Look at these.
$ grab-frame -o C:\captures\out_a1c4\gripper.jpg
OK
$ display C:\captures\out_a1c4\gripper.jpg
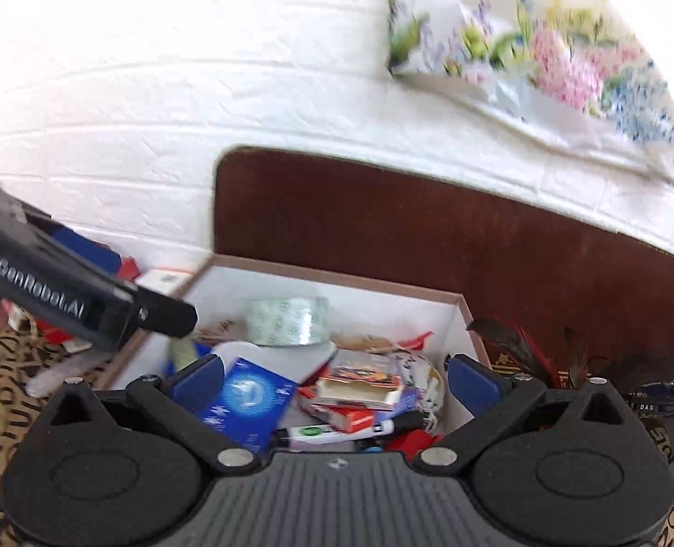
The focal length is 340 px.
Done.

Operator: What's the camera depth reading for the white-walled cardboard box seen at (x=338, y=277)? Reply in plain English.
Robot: Somewhere near 393 millimeters.
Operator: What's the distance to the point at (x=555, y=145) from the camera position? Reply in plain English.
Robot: Maybe 311 millimeters.
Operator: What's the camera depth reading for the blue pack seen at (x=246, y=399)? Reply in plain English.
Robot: 240 millimeters, roughly.
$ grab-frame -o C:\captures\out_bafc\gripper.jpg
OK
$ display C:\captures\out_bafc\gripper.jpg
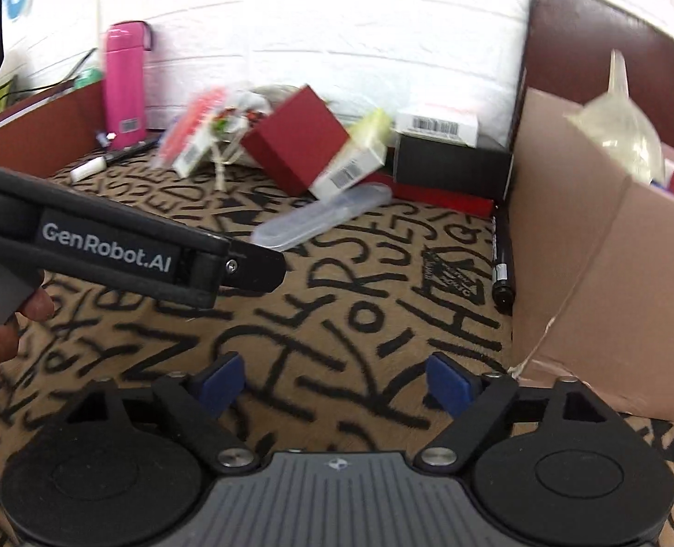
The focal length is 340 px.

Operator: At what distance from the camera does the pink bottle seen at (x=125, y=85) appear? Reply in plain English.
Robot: Approximately 372 millimeters.
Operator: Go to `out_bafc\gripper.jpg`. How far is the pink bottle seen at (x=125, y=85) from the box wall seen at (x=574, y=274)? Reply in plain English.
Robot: Around 546 millimeters.
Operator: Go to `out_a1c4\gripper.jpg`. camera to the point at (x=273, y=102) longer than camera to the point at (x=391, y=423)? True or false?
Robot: True
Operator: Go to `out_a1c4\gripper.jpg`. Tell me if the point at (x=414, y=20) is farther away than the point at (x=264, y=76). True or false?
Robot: False
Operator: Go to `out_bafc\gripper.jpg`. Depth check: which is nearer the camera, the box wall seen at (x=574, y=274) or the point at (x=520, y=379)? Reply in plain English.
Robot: The box wall seen at (x=574, y=274) is nearer the lens.
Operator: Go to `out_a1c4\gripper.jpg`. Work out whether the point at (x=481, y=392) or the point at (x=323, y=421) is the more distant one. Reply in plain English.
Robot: the point at (x=323, y=421)
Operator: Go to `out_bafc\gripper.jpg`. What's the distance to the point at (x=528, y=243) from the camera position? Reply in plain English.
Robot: It's 191 millimeters away.
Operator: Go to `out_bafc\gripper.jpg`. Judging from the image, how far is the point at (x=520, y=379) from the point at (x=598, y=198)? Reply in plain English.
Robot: Looks like 96 millimeters.
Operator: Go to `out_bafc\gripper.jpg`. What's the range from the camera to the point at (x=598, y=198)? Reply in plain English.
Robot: 100 millimeters, roughly.
